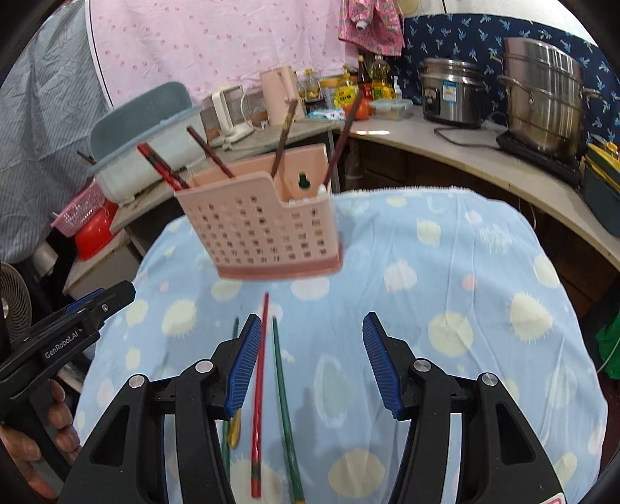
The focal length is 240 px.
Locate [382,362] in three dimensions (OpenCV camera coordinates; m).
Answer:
(0.028, 0.040, 0.086)

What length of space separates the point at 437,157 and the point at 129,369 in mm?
738

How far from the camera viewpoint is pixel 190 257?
15.60 inches

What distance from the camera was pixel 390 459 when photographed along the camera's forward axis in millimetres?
141

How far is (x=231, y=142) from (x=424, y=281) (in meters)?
0.77

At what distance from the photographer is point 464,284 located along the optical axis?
0.24 m

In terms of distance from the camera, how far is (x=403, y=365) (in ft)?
0.25

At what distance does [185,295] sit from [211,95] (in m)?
0.76

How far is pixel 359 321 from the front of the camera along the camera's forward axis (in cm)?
25.0

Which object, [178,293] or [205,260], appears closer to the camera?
[178,293]

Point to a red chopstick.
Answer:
[258,391]

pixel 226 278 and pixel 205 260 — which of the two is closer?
pixel 226 278

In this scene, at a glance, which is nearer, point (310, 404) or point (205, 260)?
point (310, 404)

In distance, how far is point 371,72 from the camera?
80.7 cm

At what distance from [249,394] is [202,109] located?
97.6 cm

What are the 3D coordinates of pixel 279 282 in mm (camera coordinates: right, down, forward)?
(-43, 28, 315)

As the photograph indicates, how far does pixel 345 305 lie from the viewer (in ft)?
0.88

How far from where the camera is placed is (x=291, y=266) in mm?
306
